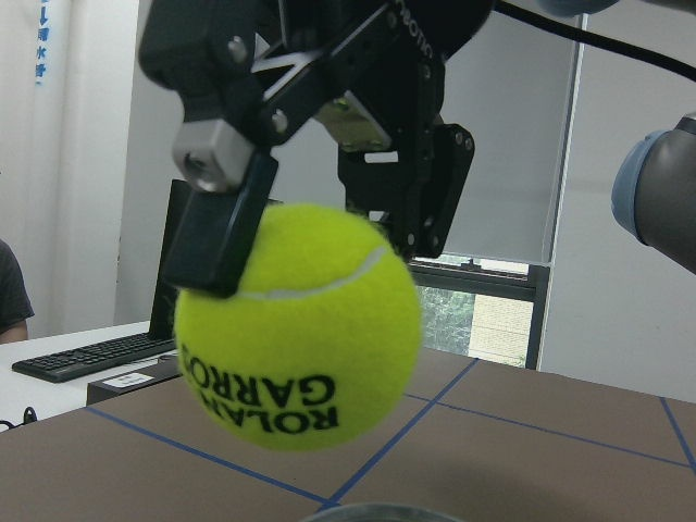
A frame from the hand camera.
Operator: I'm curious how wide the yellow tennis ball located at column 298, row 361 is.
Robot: 6.1cm
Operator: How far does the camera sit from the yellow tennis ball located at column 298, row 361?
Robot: 11.4cm
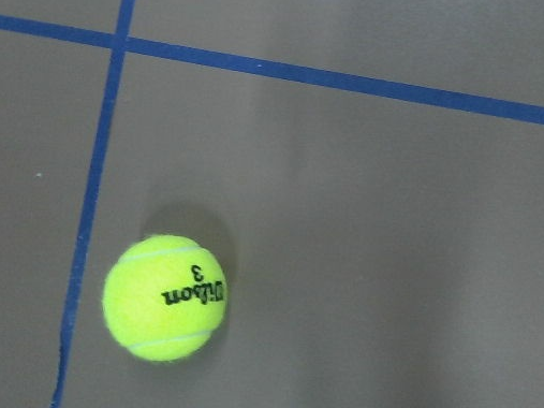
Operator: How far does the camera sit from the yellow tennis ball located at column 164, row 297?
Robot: 27.1cm
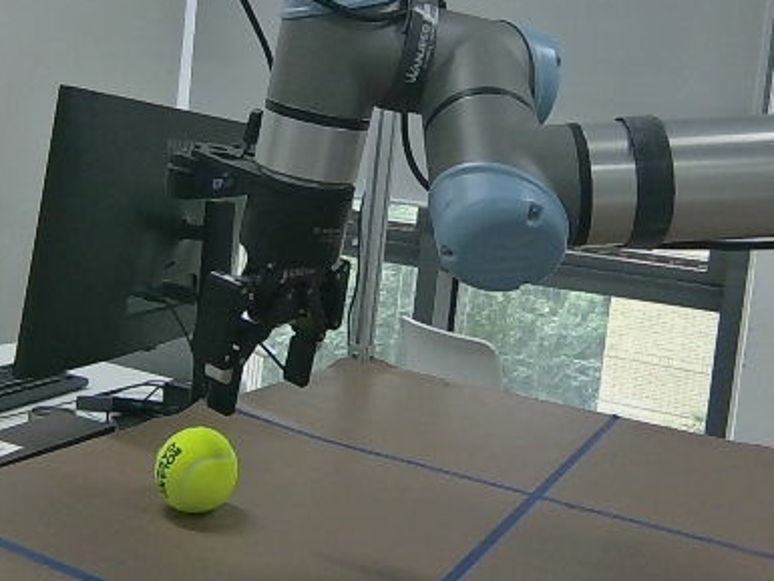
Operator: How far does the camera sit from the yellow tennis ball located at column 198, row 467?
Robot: 75.1cm
